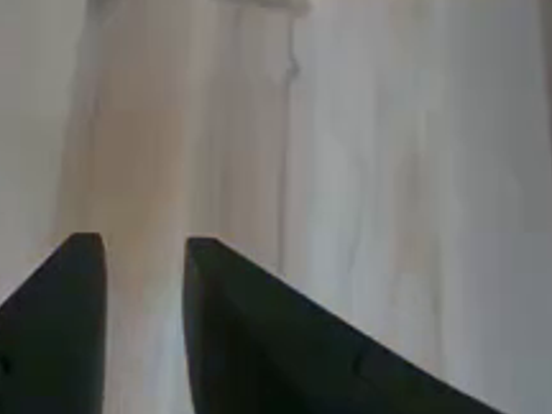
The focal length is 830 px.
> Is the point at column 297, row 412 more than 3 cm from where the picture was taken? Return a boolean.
true
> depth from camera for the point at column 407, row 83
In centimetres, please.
About 32.3 cm.
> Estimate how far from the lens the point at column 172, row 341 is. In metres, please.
It's 0.267 m away.
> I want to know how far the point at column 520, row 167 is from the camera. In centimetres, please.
The point at column 520, row 167 sits about 32.6 cm away.
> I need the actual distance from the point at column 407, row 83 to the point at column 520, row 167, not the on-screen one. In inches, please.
Approximately 1.9 in.
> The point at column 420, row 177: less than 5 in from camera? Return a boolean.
false
